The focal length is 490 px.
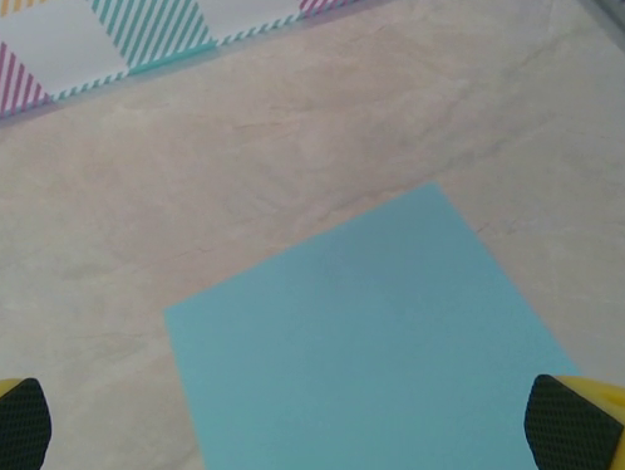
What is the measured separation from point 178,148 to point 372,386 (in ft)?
0.765

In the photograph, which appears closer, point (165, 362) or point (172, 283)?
point (165, 362)

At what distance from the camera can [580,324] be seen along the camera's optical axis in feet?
0.886

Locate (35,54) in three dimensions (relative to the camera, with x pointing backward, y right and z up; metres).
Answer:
(-0.424, -0.252, 0.164)

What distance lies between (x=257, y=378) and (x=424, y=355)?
9.5 centimetres

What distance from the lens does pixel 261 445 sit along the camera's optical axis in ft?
0.877

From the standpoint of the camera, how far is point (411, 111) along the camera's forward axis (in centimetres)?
36.1

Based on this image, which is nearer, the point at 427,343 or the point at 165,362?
the point at 427,343

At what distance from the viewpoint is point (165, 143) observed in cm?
39.0

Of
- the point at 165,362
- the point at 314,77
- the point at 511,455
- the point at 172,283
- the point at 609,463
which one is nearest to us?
the point at 609,463

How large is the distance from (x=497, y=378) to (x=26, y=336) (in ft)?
0.978

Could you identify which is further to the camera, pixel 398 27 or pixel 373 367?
pixel 398 27

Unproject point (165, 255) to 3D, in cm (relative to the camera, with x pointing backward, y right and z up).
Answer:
(-33.8, -10.3, -1.4)

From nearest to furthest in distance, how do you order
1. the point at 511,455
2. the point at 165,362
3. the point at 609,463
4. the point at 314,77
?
1. the point at 609,463
2. the point at 511,455
3. the point at 165,362
4. the point at 314,77

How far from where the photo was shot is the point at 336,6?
45.2 centimetres

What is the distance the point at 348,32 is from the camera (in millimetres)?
412

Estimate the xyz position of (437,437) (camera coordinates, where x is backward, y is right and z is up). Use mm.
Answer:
(-255, 62, -102)

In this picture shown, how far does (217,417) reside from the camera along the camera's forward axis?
0.278 m

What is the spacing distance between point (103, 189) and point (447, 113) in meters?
0.267

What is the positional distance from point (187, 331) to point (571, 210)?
0.802 ft

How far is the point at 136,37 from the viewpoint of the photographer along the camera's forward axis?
0.433 meters

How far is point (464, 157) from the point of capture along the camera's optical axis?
33.4cm

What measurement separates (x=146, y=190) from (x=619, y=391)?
1.117ft
